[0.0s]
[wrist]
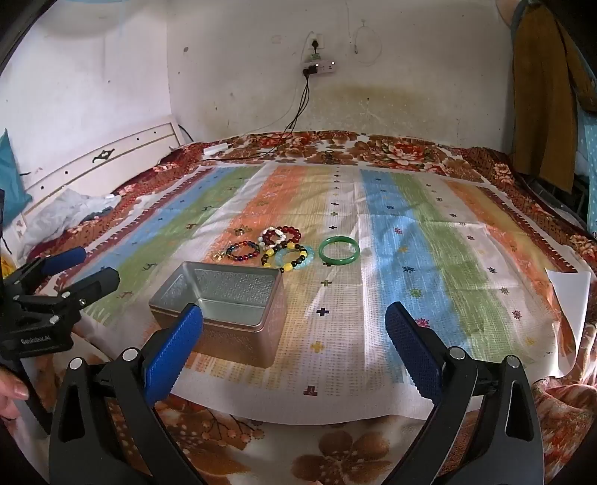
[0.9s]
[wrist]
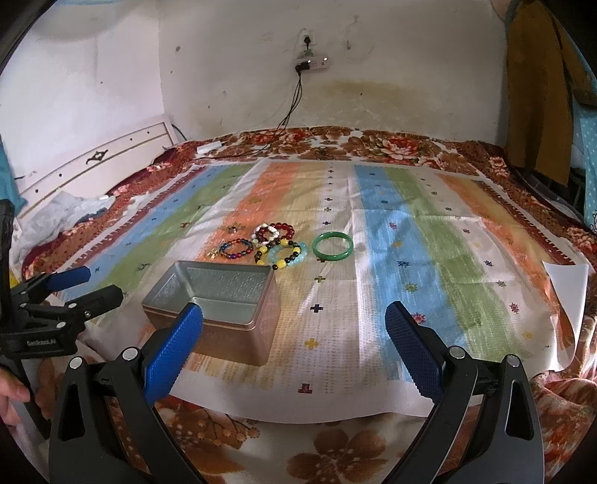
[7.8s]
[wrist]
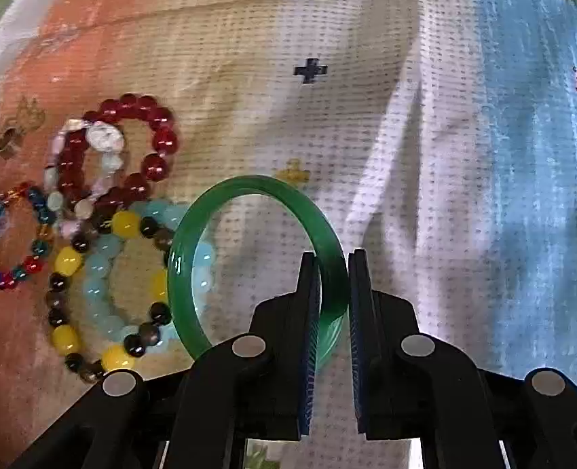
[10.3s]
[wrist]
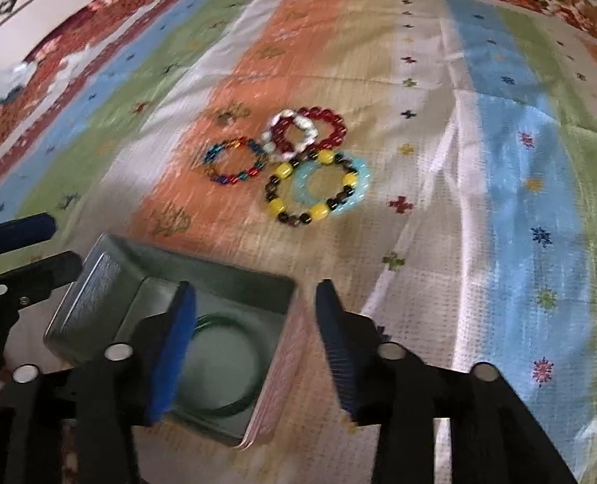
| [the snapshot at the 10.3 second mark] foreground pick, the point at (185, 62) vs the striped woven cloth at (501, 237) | the striped woven cloth at (501, 237) |
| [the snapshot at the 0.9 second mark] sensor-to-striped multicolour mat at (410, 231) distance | 43.7 cm |
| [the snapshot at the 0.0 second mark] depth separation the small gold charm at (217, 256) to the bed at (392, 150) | 54.0 cm |
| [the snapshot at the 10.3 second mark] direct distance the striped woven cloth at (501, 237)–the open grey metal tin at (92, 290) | 31.7 cm |
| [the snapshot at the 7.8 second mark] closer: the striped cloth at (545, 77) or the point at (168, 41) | the striped cloth at (545, 77) |
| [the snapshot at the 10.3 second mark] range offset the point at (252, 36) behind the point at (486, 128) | 14.3 cm |
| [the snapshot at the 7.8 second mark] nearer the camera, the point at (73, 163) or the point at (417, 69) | the point at (417, 69) |
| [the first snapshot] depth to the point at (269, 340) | 21.3 cm |
